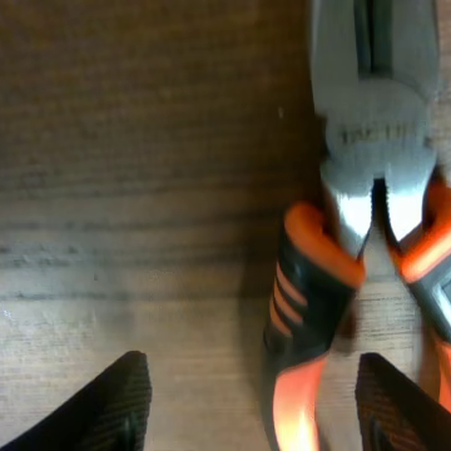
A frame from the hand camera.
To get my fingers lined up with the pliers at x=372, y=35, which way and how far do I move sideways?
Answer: Right by 1.7 cm
